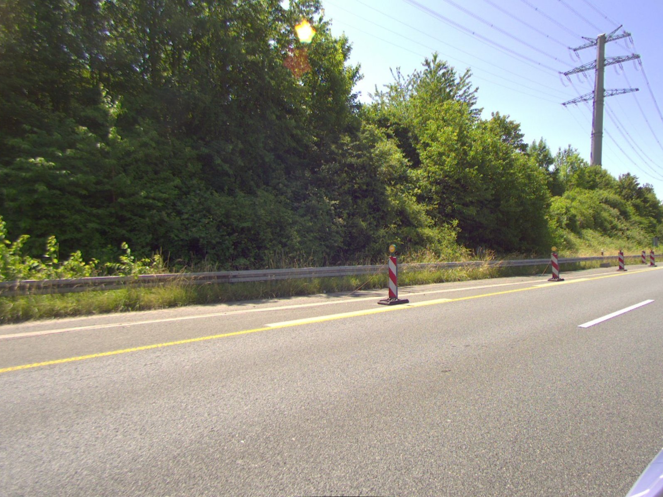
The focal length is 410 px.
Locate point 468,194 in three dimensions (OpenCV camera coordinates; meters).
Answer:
(7.96, -3.02, 23.48)

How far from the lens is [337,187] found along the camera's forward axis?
18727 mm

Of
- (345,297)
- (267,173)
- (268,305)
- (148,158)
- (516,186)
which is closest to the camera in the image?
(268,305)

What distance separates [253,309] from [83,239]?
20.4ft

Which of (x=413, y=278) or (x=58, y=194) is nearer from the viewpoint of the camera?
(x=58, y=194)

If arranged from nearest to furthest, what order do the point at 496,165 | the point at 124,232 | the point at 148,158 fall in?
the point at 124,232, the point at 148,158, the point at 496,165

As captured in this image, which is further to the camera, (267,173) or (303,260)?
(267,173)

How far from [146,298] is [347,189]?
10785mm

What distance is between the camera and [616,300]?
1099 cm

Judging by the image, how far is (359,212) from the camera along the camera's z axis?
1859cm

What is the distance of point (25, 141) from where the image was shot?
1319cm

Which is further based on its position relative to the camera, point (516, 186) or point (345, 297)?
point (516, 186)

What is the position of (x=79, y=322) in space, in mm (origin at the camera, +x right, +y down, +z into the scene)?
(-4874, 1376, 8165)

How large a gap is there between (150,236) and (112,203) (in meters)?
1.74

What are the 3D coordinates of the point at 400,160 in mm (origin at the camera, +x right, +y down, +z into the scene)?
(3977, -4907, 23523)

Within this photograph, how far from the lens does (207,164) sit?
17.1 metres

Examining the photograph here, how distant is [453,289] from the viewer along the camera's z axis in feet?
45.3

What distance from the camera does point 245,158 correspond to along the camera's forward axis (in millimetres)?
17606

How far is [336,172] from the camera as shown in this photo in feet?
65.6

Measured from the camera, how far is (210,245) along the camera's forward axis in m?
13.7

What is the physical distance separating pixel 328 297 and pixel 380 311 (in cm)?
285

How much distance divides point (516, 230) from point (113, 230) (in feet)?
74.8

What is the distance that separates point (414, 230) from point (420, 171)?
509cm
